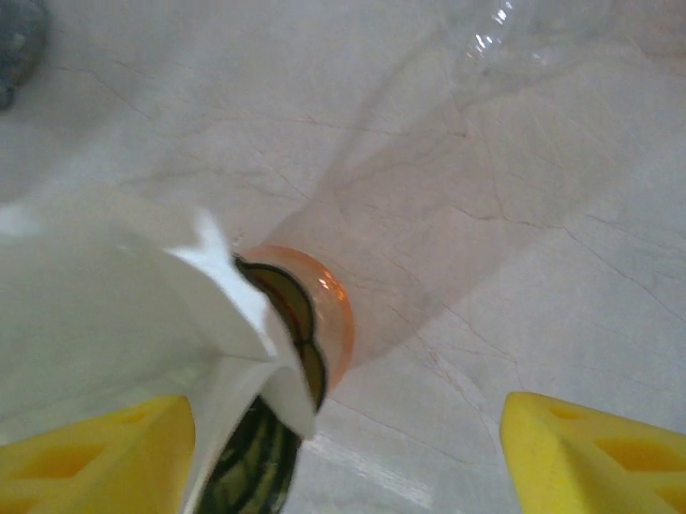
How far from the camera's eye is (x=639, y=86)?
25.3 cm

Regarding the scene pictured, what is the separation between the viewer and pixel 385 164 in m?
0.269

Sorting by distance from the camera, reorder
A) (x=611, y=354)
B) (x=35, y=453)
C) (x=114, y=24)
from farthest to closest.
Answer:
(x=114, y=24)
(x=611, y=354)
(x=35, y=453)

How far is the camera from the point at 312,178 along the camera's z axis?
0.898 ft

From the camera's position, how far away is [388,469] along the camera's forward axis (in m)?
0.260

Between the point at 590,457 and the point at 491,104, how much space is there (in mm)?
243

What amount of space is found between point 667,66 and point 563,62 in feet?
0.194

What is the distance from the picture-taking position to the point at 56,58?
29.9 cm

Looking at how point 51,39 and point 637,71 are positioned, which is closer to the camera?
point 637,71

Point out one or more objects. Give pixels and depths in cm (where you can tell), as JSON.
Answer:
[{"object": "filter", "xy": [98, 311]}, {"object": "dripper", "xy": [292, 321], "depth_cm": 17.3}]

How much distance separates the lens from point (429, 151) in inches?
10.46

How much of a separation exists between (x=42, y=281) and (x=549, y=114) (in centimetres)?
27.3

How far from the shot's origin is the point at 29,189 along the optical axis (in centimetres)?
29.7

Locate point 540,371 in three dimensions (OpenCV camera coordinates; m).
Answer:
(0.122, 0.068, 0.252)

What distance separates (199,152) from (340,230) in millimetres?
110

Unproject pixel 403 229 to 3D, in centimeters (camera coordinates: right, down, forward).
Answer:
(4.1, -1.8, 26.5)

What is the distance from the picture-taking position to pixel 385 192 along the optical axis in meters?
0.268

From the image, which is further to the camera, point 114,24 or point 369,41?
point 114,24
